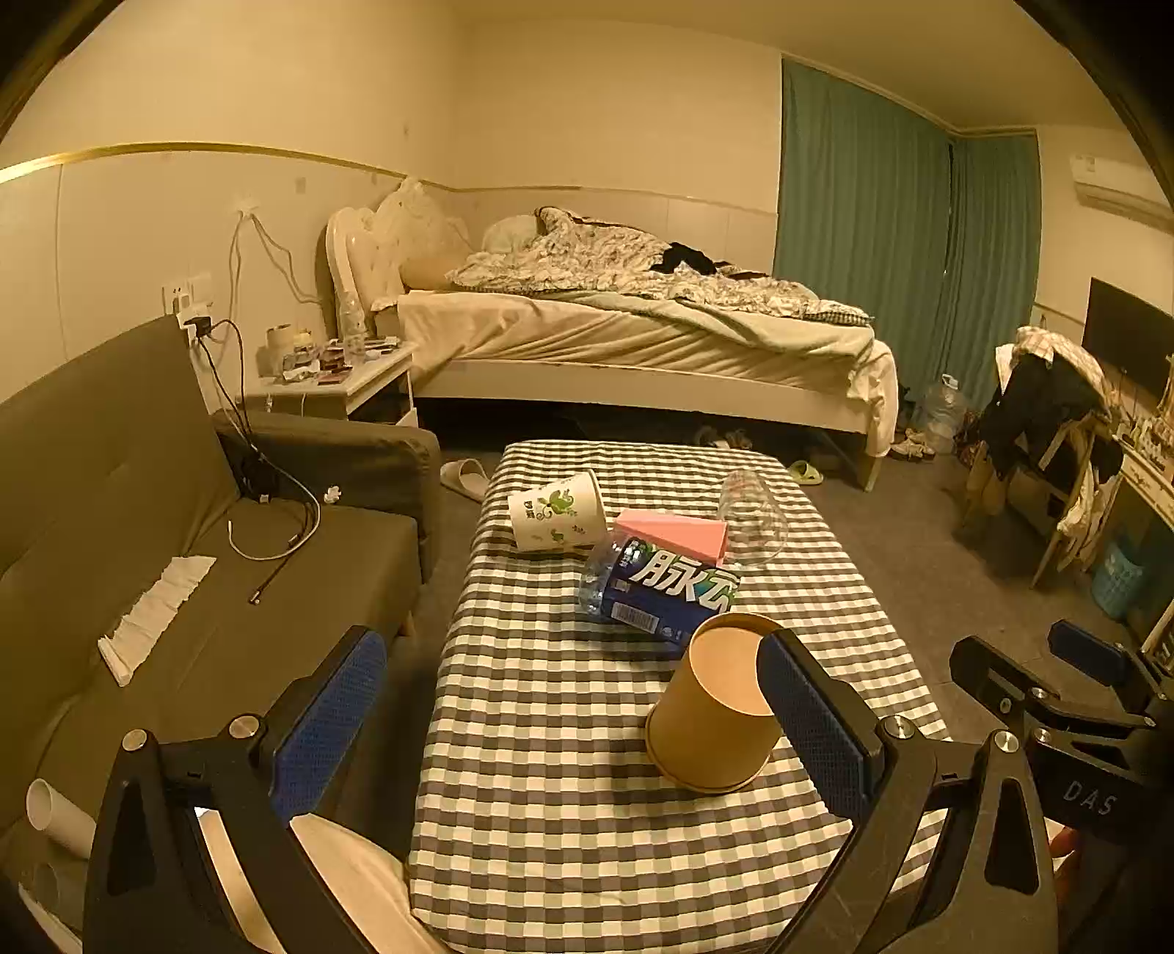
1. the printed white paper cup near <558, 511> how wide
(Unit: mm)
81 millimetres
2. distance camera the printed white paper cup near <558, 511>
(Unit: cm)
38.7 centimetres
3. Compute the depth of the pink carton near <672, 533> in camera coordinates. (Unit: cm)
36.5 centimetres
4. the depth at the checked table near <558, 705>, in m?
0.283 metres
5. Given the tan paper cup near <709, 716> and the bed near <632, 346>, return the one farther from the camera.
the bed
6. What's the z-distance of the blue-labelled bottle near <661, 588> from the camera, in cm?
30.0 centimetres
